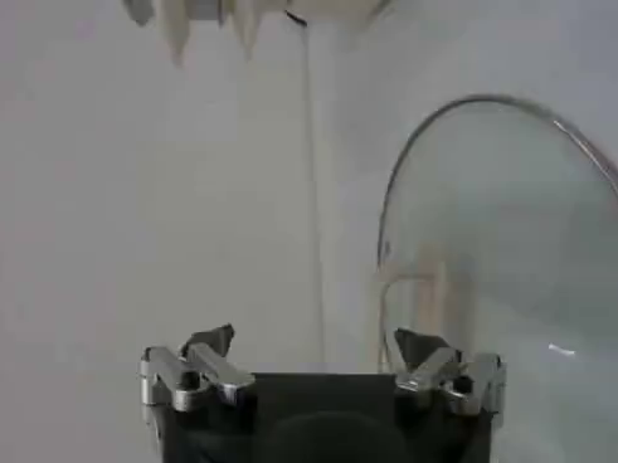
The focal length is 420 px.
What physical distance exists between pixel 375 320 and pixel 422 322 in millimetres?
110

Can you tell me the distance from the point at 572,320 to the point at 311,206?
1.682 feet

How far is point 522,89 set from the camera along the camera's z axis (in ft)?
0.737

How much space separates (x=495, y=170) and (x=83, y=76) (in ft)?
2.030

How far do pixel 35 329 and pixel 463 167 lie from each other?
26.35 inches

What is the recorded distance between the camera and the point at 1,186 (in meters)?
0.604

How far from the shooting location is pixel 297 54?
68.0 cm

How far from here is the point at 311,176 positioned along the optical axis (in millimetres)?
697

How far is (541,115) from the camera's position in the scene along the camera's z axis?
21.4cm

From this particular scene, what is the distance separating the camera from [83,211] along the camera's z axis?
63.5 centimetres

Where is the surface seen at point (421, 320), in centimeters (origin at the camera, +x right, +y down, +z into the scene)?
(9.5, 7.6, 35.8)

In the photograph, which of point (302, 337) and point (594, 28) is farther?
point (302, 337)

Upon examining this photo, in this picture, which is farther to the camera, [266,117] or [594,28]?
[266,117]

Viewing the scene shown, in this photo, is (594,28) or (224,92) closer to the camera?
(594,28)

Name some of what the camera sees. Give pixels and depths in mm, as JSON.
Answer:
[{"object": "lid", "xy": [522, 266], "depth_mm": 239}]

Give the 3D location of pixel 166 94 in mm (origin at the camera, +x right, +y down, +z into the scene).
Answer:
(-225, -216, 646)

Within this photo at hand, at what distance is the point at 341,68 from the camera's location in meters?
0.504

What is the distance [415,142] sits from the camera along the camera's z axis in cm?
33.7
